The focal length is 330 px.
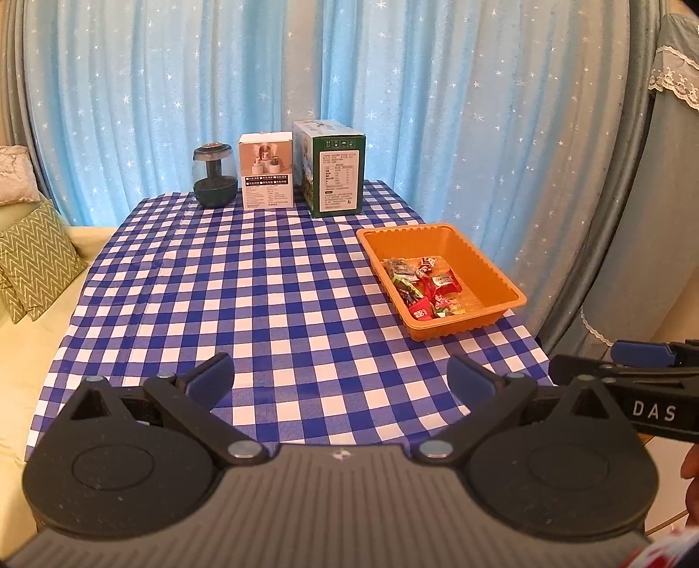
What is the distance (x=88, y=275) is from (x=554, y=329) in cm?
176.2

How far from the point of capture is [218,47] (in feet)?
2.596

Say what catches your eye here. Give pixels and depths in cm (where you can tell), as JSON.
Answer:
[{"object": "blue checked table", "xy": [245, 289], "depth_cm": 55.7}, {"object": "green box", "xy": [334, 171], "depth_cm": 72.8}, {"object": "orange tray", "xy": [481, 258], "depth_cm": 55.3}, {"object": "white box", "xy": [267, 173], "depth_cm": 77.4}, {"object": "dark glass jar", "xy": [214, 177]}]

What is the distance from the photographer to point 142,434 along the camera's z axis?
57 mm

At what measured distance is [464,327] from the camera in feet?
1.558

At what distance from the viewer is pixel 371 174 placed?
3.419 ft

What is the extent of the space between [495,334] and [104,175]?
1498 mm

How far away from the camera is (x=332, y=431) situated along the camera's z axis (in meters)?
0.351

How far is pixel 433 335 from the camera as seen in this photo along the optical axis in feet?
1.529

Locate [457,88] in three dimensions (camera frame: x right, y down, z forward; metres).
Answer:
(0.370, -0.596, 0.864)

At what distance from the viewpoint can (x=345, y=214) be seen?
80.1 cm

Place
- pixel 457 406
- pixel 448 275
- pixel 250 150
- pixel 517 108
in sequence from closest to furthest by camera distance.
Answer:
pixel 457 406, pixel 448 275, pixel 250 150, pixel 517 108

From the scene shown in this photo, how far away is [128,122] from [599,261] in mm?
1945

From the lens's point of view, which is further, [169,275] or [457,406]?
[169,275]

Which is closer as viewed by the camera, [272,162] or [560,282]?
[272,162]

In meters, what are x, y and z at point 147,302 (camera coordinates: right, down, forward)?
(-0.344, 0.046, 0.509)

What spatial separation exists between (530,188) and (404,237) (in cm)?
79.7

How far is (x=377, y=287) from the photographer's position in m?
0.580
